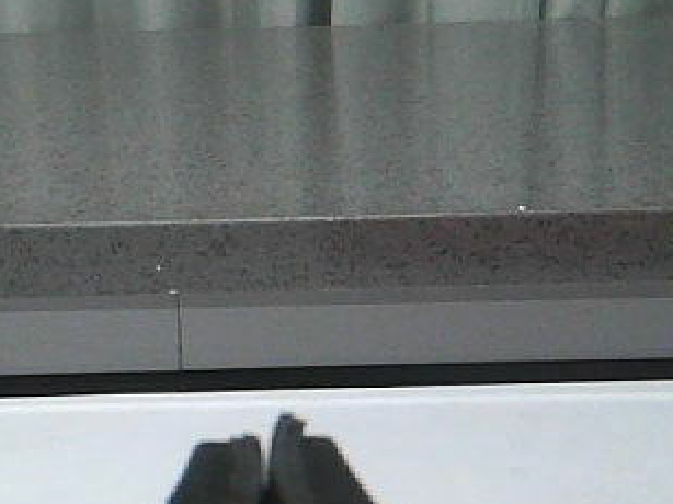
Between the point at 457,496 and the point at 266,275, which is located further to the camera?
the point at 266,275

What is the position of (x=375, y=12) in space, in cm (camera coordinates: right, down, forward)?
(4.1, -25.4, 114.5)

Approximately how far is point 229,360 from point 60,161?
0.563ft

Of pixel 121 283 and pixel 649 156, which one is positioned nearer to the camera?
pixel 121 283

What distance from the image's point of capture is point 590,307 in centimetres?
57.9

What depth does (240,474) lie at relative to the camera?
11.1 centimetres

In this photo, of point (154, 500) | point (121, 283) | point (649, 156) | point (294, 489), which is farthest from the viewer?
point (649, 156)

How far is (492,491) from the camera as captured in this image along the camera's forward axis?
1.607ft

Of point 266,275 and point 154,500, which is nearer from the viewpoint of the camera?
point 154,500

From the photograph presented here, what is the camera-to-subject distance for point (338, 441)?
0.528m

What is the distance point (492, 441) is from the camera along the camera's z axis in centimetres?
53.1

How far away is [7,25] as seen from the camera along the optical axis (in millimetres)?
1104

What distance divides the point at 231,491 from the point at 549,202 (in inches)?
18.68

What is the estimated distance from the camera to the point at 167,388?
1.924 feet

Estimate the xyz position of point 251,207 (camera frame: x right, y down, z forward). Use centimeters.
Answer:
(-4.5, -2.4, 56.1)

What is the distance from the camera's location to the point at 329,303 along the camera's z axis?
0.568 metres

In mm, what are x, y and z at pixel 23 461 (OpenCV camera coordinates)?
(-151, 101, 509)

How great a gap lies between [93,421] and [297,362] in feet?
0.375

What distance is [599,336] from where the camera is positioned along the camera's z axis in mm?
587

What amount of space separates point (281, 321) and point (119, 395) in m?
0.096

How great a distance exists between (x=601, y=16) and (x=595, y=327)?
0.634 m

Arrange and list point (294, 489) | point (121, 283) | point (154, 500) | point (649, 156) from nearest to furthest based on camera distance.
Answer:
point (294, 489), point (154, 500), point (121, 283), point (649, 156)
